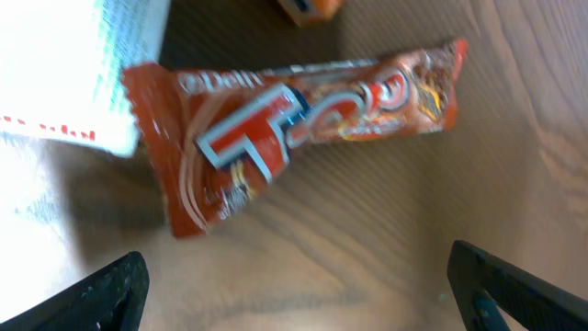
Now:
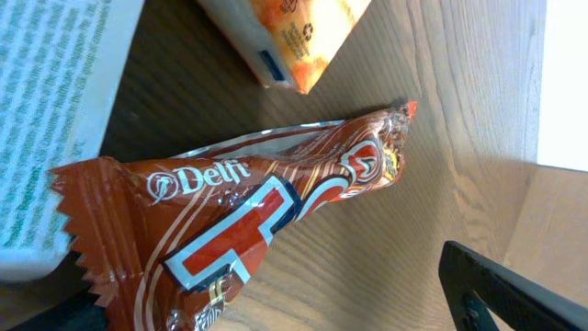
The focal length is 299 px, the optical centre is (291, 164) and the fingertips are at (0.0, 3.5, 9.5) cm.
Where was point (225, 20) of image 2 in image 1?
out of view
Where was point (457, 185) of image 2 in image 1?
[544, 143]
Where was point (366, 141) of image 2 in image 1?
[392, 70]
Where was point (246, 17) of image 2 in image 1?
out of view
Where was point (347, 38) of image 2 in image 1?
out of view
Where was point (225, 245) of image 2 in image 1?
[240, 131]
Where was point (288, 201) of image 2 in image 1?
[295, 105]
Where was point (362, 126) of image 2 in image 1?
[390, 58]
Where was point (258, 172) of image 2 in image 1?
[271, 82]
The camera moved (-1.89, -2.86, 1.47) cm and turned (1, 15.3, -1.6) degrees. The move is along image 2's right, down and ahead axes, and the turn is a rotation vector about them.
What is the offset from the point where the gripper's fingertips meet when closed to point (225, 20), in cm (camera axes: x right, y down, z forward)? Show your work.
Match in image 1: out of view, so can't triangulate
Depth by eye ≈ 8.6 cm
Right of the camera = (x - centre x) × depth / focal length = (225 - 291) × 8.6 / 299 = -1.9 cm
Down from the camera = (y - centre y) × depth / focal length = (20 - 164) × 8.6 / 299 = -4.1 cm
From the fingertips = (right, down, depth) - fingertips = (-1.9, -4.1, 8.6) - (0.0, 3.5, 9.5) = (-1.9, -7.6, -0.9) cm
Would the fingertips close on that exact spot? no
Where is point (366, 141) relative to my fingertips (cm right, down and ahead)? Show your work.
Match in image 1: (392, 70)
Lens distortion: small
With the camera's turn undone = (392, 70) rotated by (-1, -15.3, 1.6) degrees = (311, 82)
Shift in y = 82 - 141 = -59 px
Pixels from centre = 82 - 164 = -82 px
Depth = (focal length × move down - pixels from centre × move ahead) / shift = (299 × (-2.86) - (-82) × 1.47) / (-59) = (-855.14 - (-120.54)) / (-59) = -734.6 / (-59) = 12.5 cm
Right of the camera = (x - centre x) × depth / focal length = (366 - 291) × 12.5 / 299 = 3.1 cm
Down from the camera = (y - centre y) × depth / focal length = (141 - 164) × 12.5 / 299 = -1.0 cm
From the fingertips = (right, down, depth) - fingertips = (3.1, -1.0, 12.5) - (0.0, 3.5, 9.5) = (3.1, -4.5, 3.0) cm
Would the fingertips close on that exact spot? no
